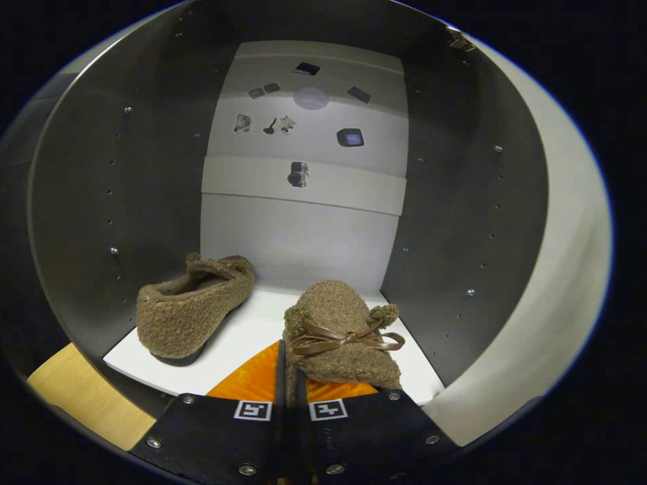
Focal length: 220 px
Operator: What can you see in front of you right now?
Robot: A pair of fuzzy brown slippers, one decorated with a brown ribbon bow, sits on a white surface between dark side panels, with your gripper's orange fingers at the nearer slipper on the right.
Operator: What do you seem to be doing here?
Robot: You seem to be picking up or placing a brown slipper on the white shelf.
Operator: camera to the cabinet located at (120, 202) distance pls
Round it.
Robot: 14 centimetres.
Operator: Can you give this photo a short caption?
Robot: Brown slippers on a white shelf
